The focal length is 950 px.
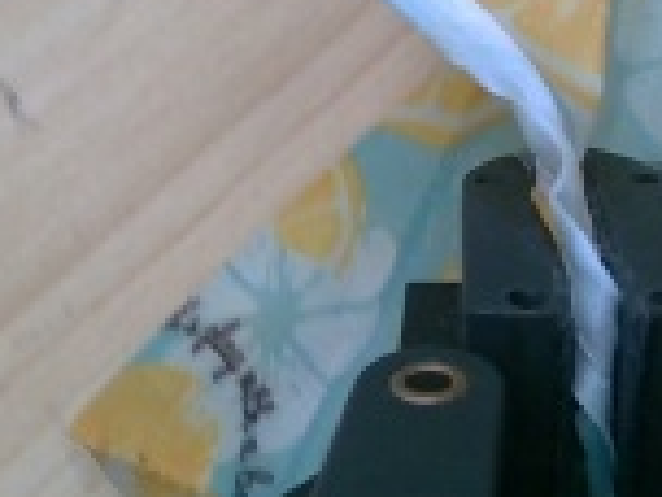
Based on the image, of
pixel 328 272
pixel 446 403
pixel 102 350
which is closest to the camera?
pixel 446 403

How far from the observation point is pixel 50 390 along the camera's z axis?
175mm

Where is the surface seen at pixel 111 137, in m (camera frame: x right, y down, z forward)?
(-0.042, -0.022, 0.189)

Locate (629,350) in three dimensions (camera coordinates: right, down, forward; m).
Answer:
(0.025, 0.009, 0.078)

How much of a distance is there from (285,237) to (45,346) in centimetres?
5.6

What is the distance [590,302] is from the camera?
0.09m

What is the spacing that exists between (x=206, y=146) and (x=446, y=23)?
9.3cm

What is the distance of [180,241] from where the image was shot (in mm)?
176

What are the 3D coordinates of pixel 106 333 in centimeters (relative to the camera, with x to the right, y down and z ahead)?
(-3.8, 1.5, 17.5)

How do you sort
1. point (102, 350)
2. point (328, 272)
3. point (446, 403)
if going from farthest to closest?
1. point (102, 350)
2. point (328, 272)
3. point (446, 403)

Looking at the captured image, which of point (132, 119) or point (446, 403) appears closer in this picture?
point (446, 403)

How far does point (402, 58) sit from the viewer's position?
171 mm

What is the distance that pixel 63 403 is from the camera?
17.3cm

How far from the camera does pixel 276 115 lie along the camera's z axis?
0.582 ft

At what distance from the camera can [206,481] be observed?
0.13 metres

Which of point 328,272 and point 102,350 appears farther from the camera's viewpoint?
point 102,350

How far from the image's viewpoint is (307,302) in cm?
14.1

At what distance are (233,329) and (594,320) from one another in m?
0.07

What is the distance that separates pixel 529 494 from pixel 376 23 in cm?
11.4

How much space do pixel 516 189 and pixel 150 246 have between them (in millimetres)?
96

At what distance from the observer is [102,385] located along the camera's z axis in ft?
0.56

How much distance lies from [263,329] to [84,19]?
0.09 m
